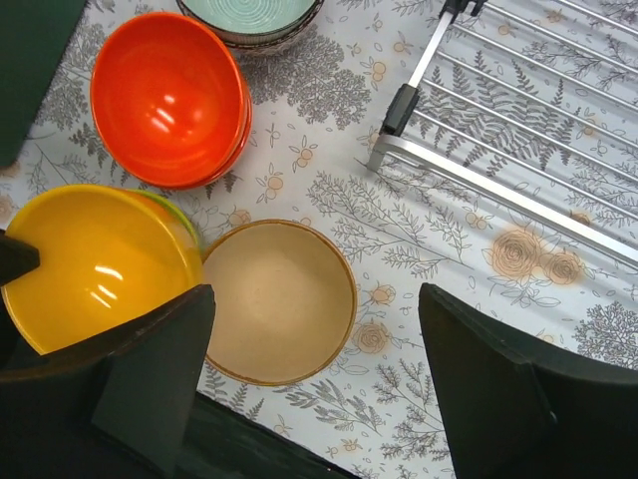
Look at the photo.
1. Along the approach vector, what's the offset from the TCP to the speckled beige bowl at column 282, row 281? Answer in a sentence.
In the pointing direction, the distance still to close between the jaws and the speckled beige bowl at column 282, row 281 is 0.10 metres.
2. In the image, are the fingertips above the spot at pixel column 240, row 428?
Yes.
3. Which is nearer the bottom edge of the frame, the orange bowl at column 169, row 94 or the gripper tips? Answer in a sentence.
The gripper tips are nearer the bottom of the frame than the orange bowl at column 169, row 94.
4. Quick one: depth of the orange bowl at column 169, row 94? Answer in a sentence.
The orange bowl at column 169, row 94 appears at a camera distance of 0.29 metres.
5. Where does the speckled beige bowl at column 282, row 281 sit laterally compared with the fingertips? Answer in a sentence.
Lining my fingers up with the speckled beige bowl at column 282, row 281 takes a sideways move of 0.03 metres left.
